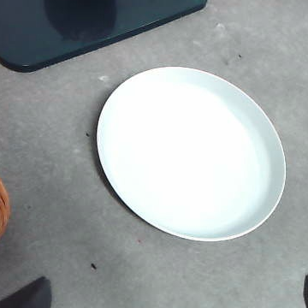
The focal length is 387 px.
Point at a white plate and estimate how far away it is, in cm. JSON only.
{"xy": [190, 153], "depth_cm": 37.9}
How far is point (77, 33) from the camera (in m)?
0.396
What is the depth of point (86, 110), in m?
0.368
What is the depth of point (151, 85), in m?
0.391
